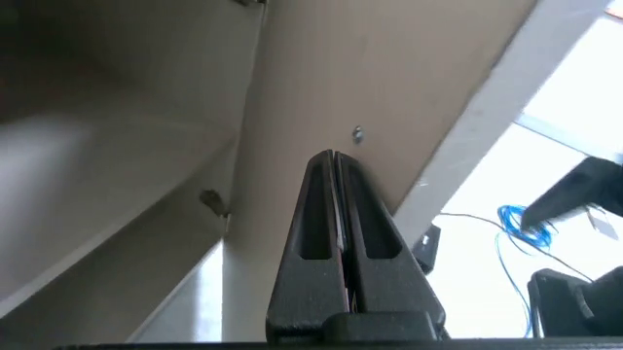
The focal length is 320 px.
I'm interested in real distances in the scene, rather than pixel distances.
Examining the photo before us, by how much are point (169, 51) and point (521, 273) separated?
1232mm

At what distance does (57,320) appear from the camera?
52.1cm

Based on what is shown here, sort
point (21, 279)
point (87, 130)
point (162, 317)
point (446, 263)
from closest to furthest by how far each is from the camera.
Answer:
point (21, 279), point (87, 130), point (162, 317), point (446, 263)

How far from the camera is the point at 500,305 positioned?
96.0 centimetres

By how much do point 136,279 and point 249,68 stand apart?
1.507 feet

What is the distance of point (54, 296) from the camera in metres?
0.541

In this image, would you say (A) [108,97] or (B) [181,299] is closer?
(A) [108,97]

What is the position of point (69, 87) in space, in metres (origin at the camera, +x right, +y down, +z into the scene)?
(-0.402, -0.153, 0.525)

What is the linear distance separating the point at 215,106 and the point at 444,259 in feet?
2.797

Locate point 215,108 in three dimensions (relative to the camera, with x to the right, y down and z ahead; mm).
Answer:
(-158, -119, 534)

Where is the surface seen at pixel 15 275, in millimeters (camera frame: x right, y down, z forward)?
(-287, 95, 306)

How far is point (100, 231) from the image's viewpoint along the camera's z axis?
0.362 meters

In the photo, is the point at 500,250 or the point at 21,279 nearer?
the point at 21,279

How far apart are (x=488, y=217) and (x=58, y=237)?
131.5 cm

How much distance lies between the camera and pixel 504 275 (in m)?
1.052

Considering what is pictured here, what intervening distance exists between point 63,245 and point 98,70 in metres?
0.369

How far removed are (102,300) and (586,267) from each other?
1590 mm

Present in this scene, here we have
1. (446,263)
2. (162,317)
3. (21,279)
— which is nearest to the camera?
(21,279)

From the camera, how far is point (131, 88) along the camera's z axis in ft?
1.847

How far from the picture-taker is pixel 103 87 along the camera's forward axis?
54.8 cm

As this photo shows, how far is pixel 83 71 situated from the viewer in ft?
1.847

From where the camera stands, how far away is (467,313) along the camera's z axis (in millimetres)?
908

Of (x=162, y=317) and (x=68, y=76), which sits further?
(x=162, y=317)
